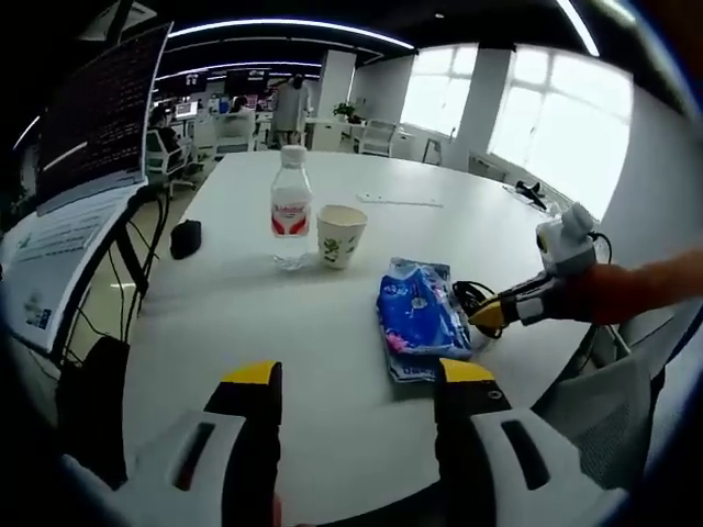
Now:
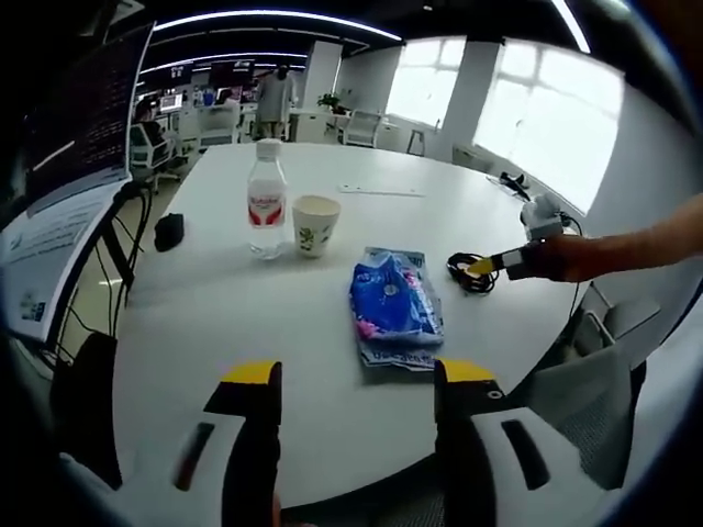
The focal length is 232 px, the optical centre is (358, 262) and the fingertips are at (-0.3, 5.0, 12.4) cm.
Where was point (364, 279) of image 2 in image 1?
[391, 291]
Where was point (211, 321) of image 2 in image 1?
[230, 331]
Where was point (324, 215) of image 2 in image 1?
[350, 226]
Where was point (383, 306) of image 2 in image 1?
[412, 320]
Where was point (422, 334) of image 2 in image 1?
[452, 348]
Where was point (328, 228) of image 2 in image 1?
[354, 239]
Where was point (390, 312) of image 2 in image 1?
[419, 326]
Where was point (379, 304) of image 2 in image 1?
[407, 318]
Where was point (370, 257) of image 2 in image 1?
[396, 269]
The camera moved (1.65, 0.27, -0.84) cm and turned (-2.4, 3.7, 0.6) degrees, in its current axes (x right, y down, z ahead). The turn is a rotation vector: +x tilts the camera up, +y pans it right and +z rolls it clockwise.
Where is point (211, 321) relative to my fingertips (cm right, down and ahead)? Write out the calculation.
In image 1: (230, 331)
Lens distortion: too large to triangulate
Depth by eye ≈ 23.5 cm
Right of the camera ≈ -18.0 cm
Down from the camera ≈ 7.2 cm
Offset = (right, down, depth) − fingertips = (-18.0, 7.2, 23.5) − (-0.3, 5.0, 12.4) = (-17.7, 2.2, 11.1) cm
Is that point where the fingertips would close? no
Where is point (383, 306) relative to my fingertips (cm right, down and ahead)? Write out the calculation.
In image 1: (412, 320)
Lens distortion: too large to triangulate
Depth by eye ≈ 28.9 cm
Right of the camera ≈ 3.2 cm
Down from the camera ≈ 5.7 cm
Offset = (right, down, depth) − fingertips = (3.2, 5.7, 28.9) − (-0.3, 5.0, 12.4) = (3.5, 0.7, 16.5) cm
Is that point where the fingertips would close? no
